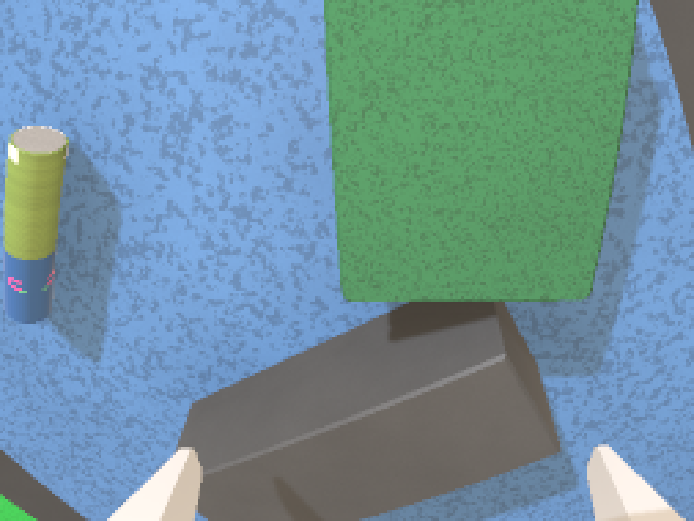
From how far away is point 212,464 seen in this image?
16.3cm

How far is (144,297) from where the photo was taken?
7.07 inches

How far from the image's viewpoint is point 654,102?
0.434 feet

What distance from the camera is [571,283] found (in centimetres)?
13.0

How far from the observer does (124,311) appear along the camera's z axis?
183 mm

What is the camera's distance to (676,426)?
19.7 cm

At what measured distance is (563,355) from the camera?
0.591 feet

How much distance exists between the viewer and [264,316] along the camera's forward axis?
18.0 centimetres
